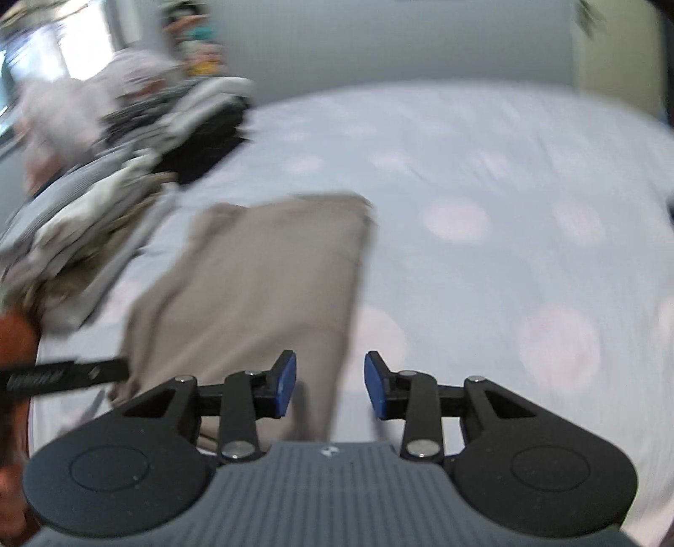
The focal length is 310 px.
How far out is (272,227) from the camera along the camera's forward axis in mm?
317

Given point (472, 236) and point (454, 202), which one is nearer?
point (472, 236)

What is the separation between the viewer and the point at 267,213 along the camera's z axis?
1.101 ft

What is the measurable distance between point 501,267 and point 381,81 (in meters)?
1.940

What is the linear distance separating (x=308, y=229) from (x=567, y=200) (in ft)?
1.097

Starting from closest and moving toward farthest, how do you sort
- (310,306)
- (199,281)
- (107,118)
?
(310,306) → (199,281) → (107,118)

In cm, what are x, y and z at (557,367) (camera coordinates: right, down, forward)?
(15.8, 5.9, 17.3)

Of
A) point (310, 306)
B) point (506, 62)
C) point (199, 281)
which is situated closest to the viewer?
point (310, 306)

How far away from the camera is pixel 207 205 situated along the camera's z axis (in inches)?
18.68

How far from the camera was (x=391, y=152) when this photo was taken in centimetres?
49.2

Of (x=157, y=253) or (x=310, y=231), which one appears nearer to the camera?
(x=310, y=231)

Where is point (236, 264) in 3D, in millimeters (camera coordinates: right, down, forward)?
(-91, -16, 292)

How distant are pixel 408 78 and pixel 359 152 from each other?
1.616m

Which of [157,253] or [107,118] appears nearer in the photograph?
[157,253]

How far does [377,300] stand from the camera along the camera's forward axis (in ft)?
0.833

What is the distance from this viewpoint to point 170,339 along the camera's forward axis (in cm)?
24.0

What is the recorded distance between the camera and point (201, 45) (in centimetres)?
156.2

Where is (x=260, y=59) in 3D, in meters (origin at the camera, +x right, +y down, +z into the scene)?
(-0.492, -1.544, 1.746)

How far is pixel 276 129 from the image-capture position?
76.5cm

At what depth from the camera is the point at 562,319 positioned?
0.653ft

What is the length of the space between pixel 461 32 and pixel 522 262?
1.965 metres

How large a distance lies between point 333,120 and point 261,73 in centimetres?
160.5

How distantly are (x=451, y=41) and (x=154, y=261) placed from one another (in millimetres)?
2030
